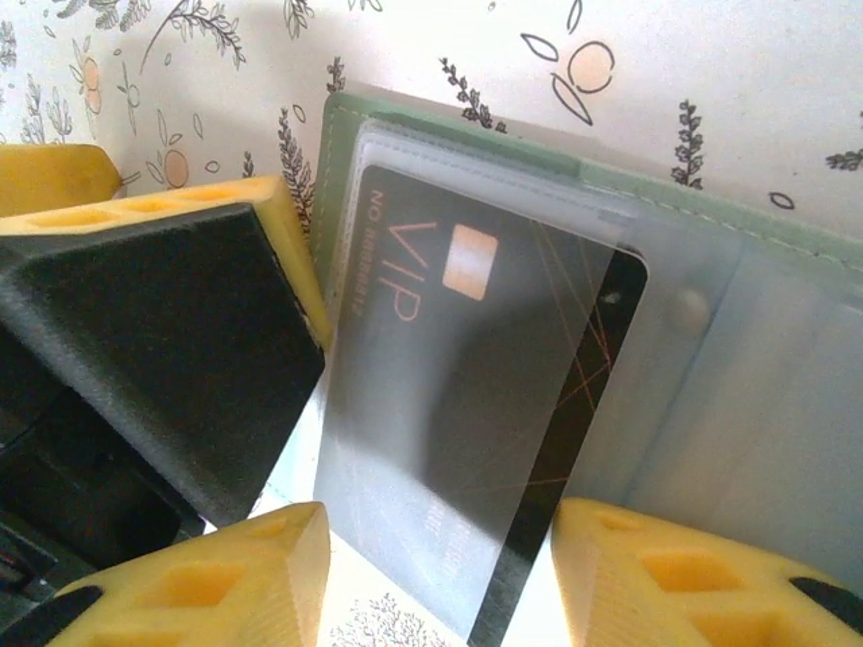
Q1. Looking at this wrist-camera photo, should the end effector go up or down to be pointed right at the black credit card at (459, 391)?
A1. up

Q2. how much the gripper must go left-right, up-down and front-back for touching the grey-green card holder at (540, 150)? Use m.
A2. right 0.016 m, up 0.061 m, forward 0.021 m

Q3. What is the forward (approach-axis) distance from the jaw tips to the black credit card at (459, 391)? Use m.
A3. 0.011 m

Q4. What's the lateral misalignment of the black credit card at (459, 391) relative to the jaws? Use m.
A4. right 0.003 m

